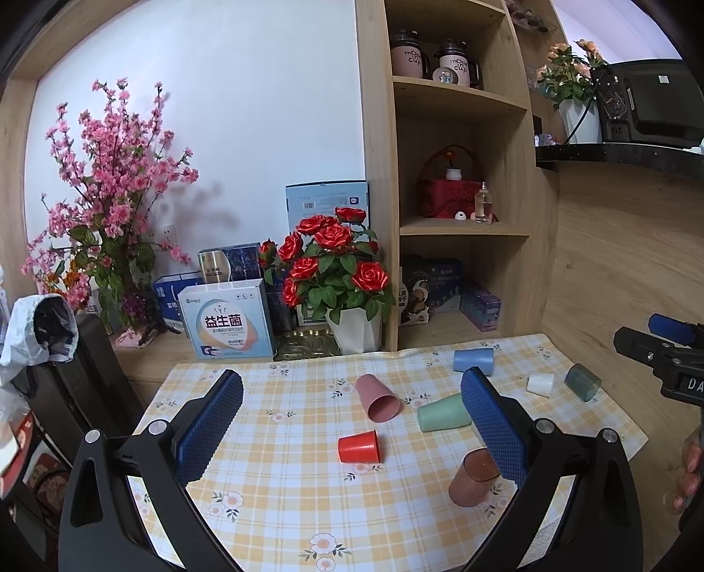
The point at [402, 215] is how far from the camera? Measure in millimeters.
The point at [402, 215] lies at roughly 866mm from the camera.
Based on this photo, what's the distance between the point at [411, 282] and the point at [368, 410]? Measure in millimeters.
A straight line from the point at [411, 282] to the point at [368, 410] would be 512mm long.
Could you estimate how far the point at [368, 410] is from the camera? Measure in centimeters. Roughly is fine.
The distance between the lens and the point at [368, 410] is 50cm.
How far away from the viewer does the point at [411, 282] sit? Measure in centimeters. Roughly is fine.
Seen from the camera, the point at [411, 282] lies at a depth of 90cm.
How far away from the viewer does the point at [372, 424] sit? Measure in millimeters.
Looking through the camera, the point at [372, 424] is about 521mm away.
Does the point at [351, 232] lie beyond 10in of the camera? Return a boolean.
true
